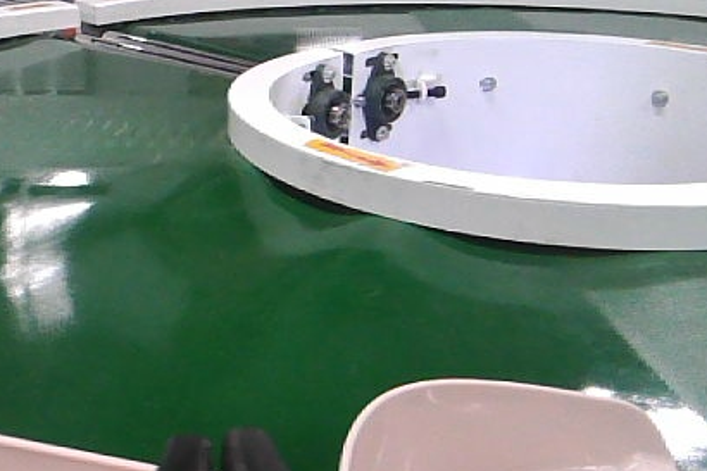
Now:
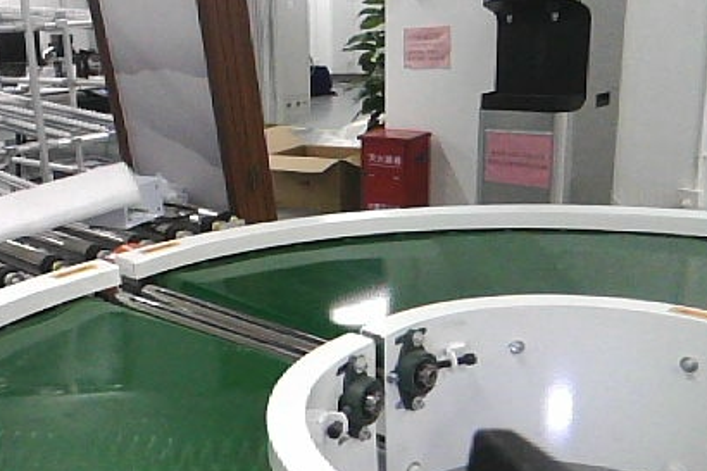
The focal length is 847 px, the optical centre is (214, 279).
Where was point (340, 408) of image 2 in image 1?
[304, 114]
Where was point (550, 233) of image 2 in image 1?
[530, 11]
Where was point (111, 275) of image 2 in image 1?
[69, 14]
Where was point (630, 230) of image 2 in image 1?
[610, 10]
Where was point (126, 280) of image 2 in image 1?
[86, 25]
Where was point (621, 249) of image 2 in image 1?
[600, 22]
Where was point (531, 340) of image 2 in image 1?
[504, 78]
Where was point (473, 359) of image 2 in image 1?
[443, 92]
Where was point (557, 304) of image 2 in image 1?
[534, 39]
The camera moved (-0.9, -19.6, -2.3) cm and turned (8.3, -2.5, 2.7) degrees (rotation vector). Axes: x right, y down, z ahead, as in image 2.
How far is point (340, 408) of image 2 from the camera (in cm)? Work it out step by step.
Match in image 1: (304, 114)
Lens distortion: small
Without the rotation = (304, 114) rotated by (-8.3, 2.5, -2.7) degrees = (335, 233)
Disparity in y = 233 - 408 = -175 px
Pixels from centre = 233 - 279 = -46 px
Depth = (focal length * move down - pixels from centre * move ahead) / disparity = (847 * (-19.6) - (-46) * (-2.3)) / (-175) = (-16601.2 - 105.8) / (-175) = -16707 / (-175) = 95.5 cm
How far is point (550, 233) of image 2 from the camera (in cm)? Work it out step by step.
Match in image 1: (530, 11)
Lens distortion: small
Without the rotation = (530, 11) rotated by (-8.3, 2.5, -2.7) degrees = (551, 123)
Disparity in y = 123 - 233 = -110 px
Pixels from centre = 123 - 279 = -156 px
Depth = (focal length * move down - pixels from centre * move ahead) / disparity = (847 * (-19.6) - (-156) * (-2.3)) / (-110) = (-16601.2 - 358.8) / (-110) = -16960 / (-110) = 154.2 cm
